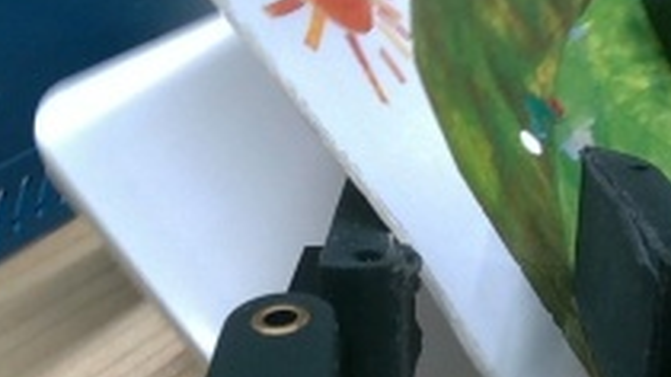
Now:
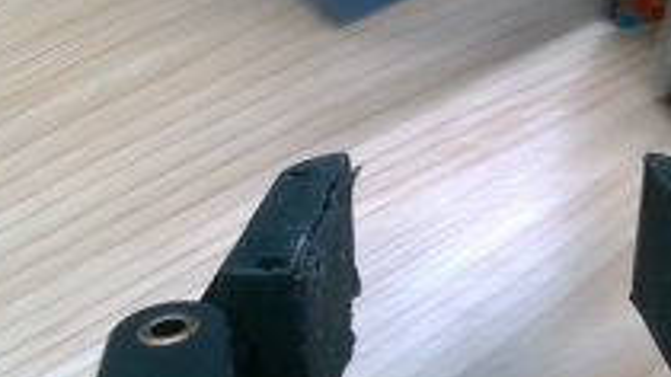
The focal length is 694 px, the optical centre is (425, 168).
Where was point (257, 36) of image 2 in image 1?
out of view
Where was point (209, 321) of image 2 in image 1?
on the gripper
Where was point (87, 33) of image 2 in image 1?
out of view
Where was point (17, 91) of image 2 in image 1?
out of view
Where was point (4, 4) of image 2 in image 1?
out of view
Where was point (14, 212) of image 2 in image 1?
out of view
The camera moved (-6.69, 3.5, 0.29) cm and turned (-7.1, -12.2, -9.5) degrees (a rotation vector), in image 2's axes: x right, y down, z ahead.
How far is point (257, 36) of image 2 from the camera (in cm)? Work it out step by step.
Match in image 1: out of view, so can't triangulate
Depth ≈ 18.8 cm
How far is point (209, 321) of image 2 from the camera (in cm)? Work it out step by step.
Match in image 1: it moves with the camera, so can't triangulate
Depth ≈ 6.7 cm
